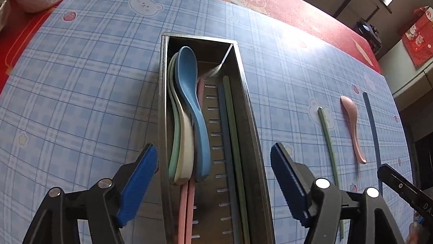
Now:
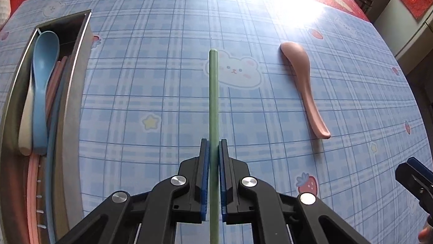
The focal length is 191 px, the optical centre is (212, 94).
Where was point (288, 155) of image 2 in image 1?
[346, 172]
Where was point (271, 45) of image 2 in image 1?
[335, 97]
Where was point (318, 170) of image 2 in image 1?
[358, 182]
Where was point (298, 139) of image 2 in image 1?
[350, 163]
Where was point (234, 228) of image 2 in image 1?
hidden
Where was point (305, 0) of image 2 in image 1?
[347, 56]
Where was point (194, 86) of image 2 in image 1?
[306, 126]
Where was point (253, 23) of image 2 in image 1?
[325, 77]
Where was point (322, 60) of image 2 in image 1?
[359, 111]
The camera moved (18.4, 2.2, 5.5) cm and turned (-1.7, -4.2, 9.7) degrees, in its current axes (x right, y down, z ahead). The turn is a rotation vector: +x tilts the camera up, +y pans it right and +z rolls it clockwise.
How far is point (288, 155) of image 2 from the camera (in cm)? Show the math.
Same point in image 1: (346, 172)
Lens distortion: too large to triangulate
Estimated depth ≈ 17.1 cm
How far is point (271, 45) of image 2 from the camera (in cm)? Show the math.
Same point in image 1: (335, 97)
Lens distortion: too large to triangulate
Estimated depth ≈ 24.7 cm
